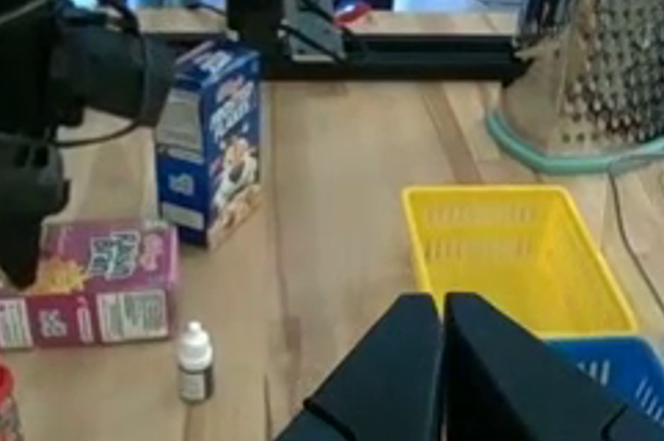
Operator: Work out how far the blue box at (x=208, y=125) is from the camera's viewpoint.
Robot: 57.2cm
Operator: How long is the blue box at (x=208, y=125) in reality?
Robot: 13.8cm
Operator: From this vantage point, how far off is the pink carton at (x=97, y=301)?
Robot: 51.3cm
